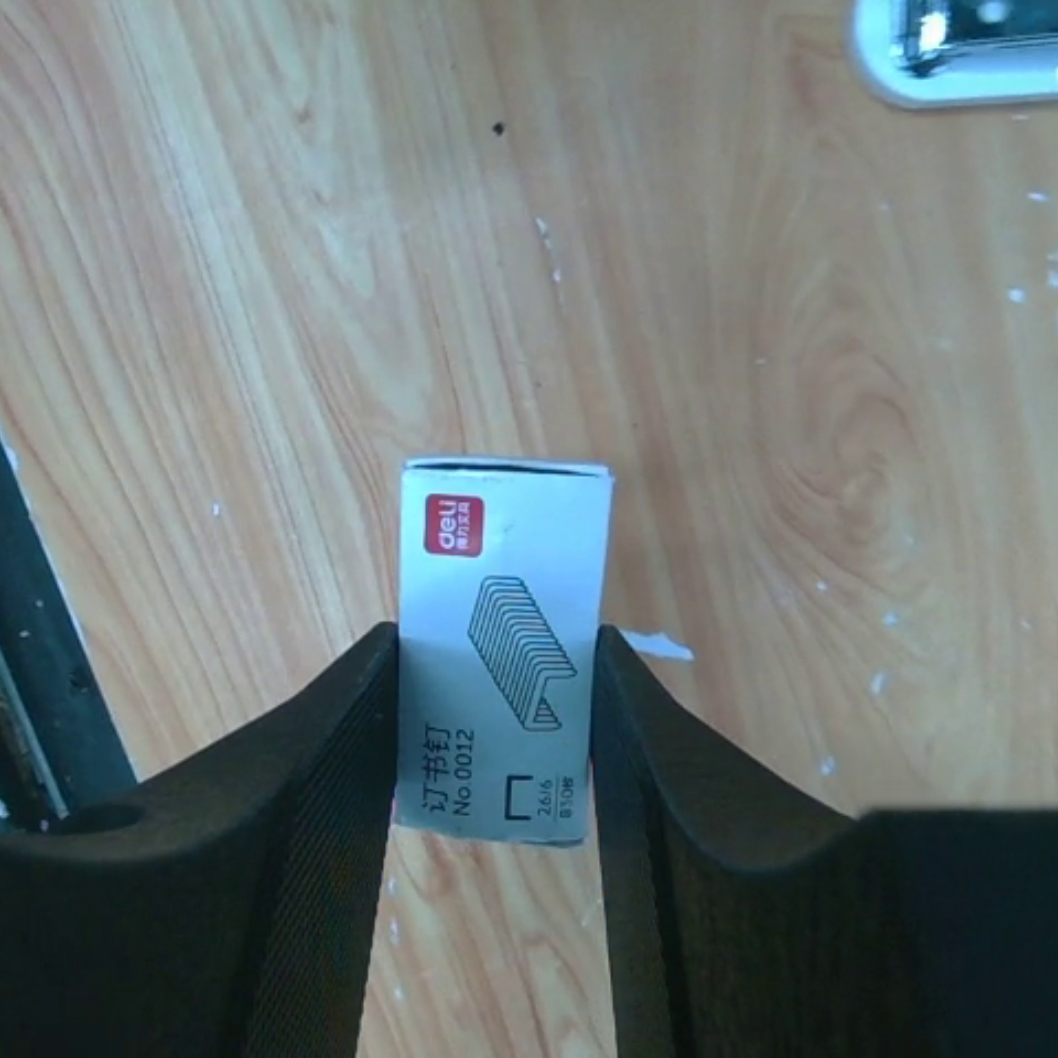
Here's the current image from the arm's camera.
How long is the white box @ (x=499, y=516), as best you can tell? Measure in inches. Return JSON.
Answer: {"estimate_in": 2.2}
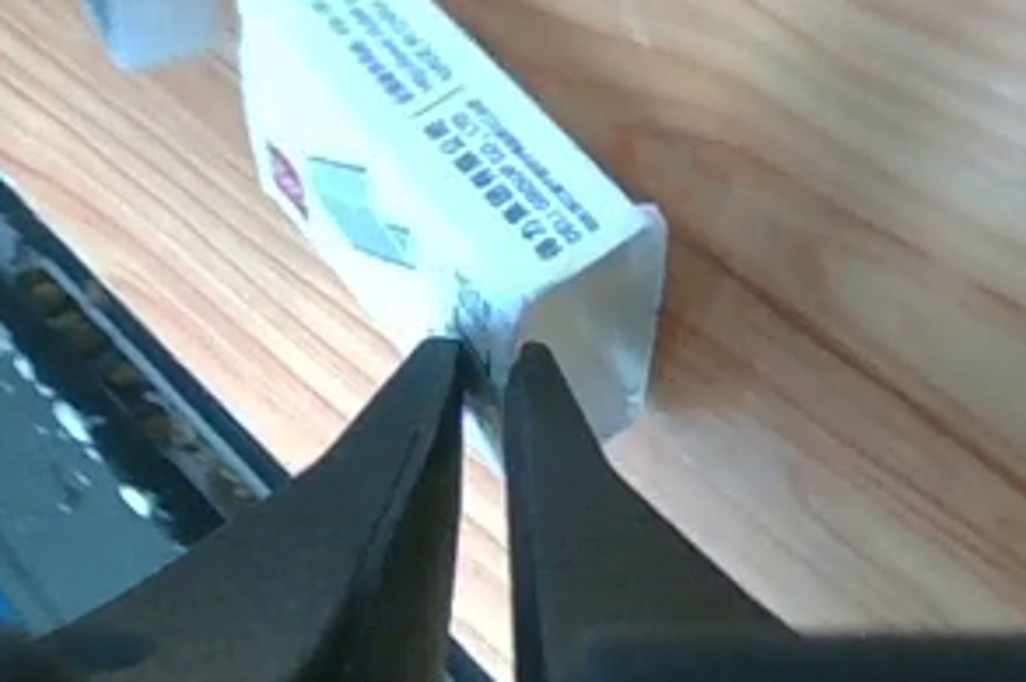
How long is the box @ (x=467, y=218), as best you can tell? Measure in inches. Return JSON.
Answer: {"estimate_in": 2.3}
